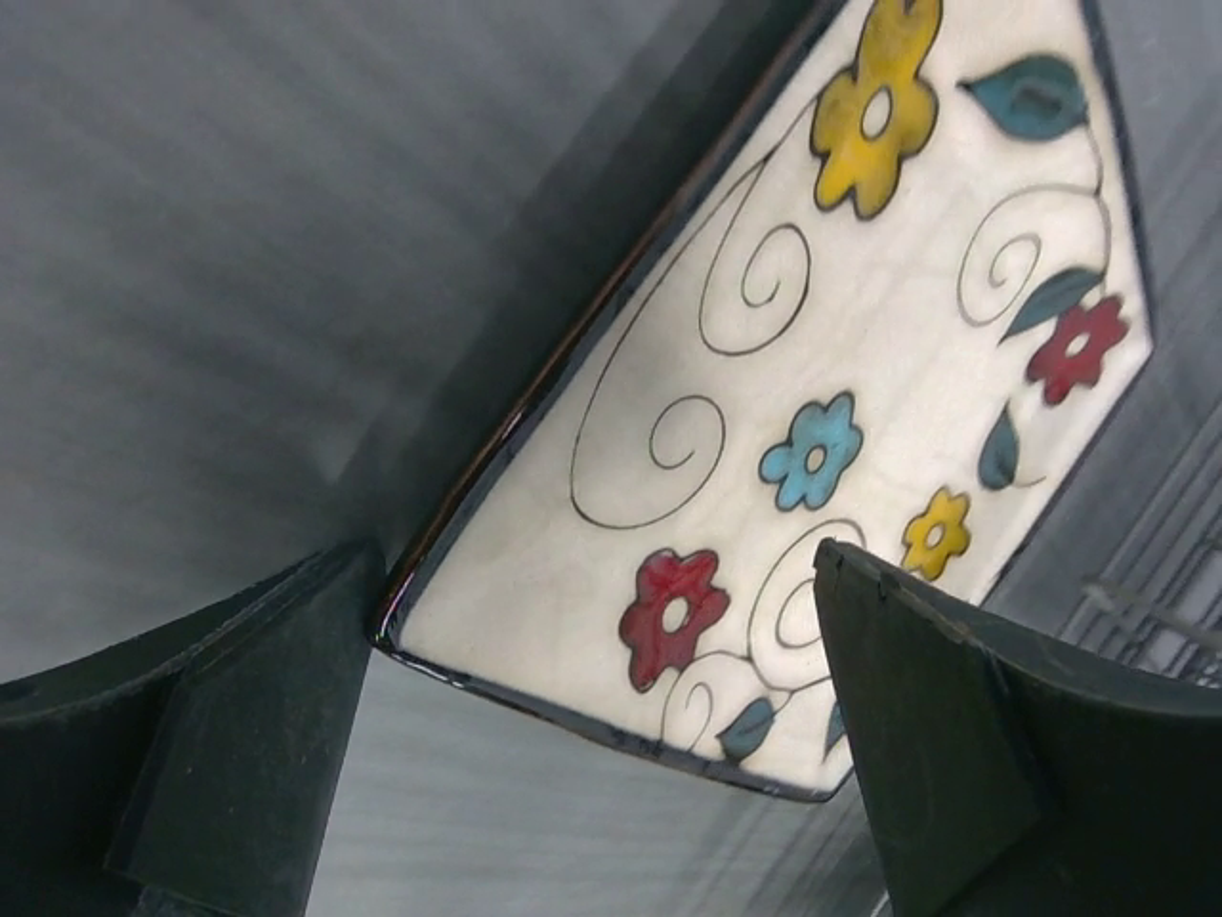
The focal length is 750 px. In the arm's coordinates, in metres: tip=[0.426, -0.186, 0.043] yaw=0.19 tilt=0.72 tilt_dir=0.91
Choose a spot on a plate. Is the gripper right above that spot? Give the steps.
Plate: at (802, 402)
Where the gripper would land: (555, 522)
Error right in the picture ≈ 0.071 m
Error up in the picture ≈ 0.014 m
Picture right, in the arm's axes = (cos(yaw), sin(yaw)) = (cos(0.19), sin(0.19)) = (0.982, 0.189)
Picture up, in the arm's axes = (-sin(yaw), cos(yaw)) = (-0.189, 0.982)
Move = error right × picture right + error up × picture up = 0.071 × (0.982, 0.189) + 0.014 × (-0.189, 0.982) = (0.067, 0.027) m
Goal = tip + move = (0.426, -0.186) + (0.067, 0.027) = (0.493, -0.159) m
Length of the move = √(0.067² + 0.027²) = 0.072 m
Lined up (within 0.02 m)? 0.072 ≥ 0.02, so no
